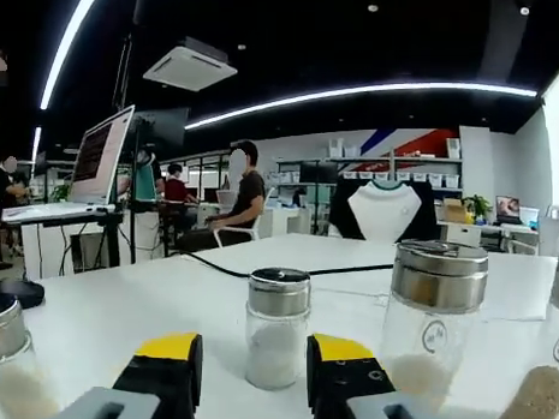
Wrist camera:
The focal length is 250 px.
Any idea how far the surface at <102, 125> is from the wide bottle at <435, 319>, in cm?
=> 79.9 centimeters
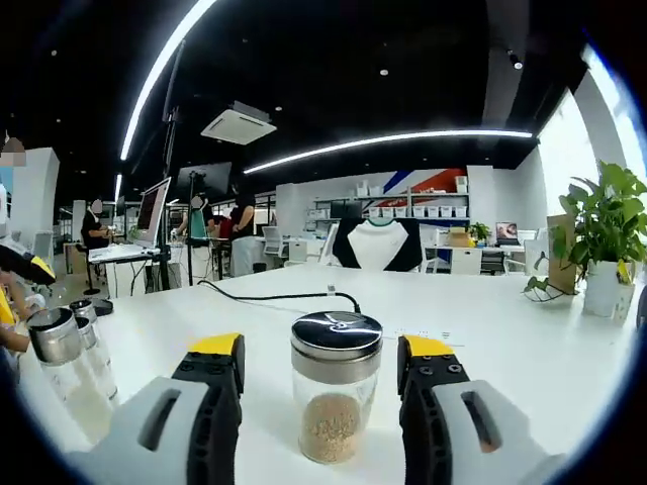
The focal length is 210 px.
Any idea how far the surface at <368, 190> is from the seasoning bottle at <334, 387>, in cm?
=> 547.3 centimeters
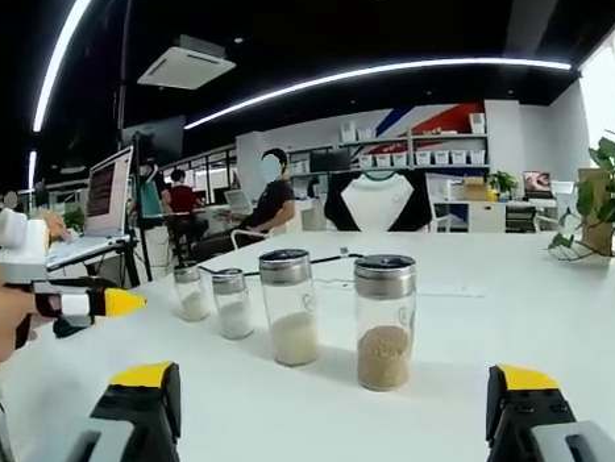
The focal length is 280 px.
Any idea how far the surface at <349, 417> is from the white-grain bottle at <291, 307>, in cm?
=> 12.4 centimeters
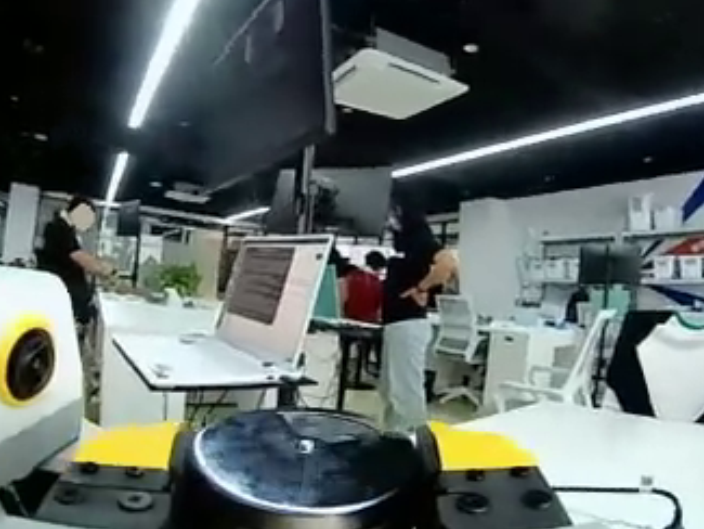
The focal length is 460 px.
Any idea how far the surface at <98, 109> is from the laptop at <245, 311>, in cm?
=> 468.0 centimeters
